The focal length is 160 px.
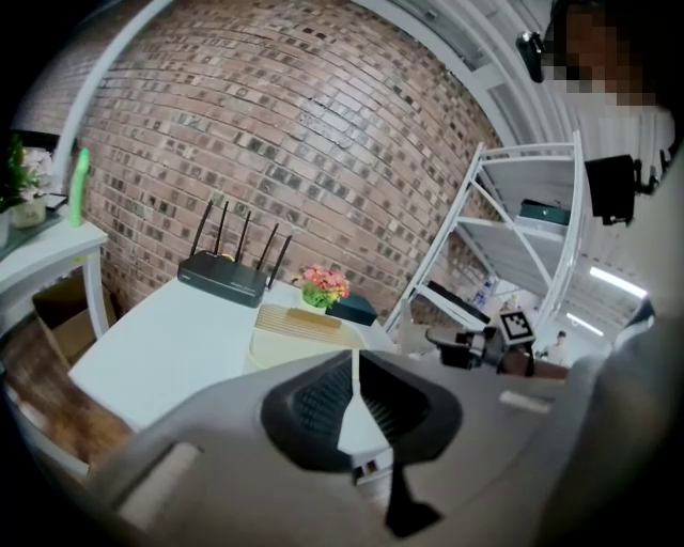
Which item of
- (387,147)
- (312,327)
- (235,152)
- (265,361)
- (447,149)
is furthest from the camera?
(447,149)

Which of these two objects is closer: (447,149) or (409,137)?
(409,137)

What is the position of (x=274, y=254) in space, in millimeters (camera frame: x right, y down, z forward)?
(-287, -72, 618)

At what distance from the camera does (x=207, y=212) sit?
387mm

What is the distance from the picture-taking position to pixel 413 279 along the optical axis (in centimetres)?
80.6

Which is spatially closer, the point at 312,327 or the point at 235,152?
the point at 312,327

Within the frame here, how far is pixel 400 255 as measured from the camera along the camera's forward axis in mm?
785

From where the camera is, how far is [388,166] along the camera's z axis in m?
0.618

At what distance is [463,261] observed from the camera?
36.73 inches

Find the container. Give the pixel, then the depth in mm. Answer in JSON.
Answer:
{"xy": [280, 322], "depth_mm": 241}

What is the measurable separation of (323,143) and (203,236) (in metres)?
0.592

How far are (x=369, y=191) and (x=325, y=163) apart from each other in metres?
0.212

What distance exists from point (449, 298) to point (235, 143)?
109.6 cm

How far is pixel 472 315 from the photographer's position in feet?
1.770

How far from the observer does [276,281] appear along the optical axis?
63.7cm

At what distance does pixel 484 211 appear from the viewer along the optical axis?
2.802 ft

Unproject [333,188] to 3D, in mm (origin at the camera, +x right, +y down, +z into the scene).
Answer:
(-45, -335, 597)

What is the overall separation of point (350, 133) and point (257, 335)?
0.745 m
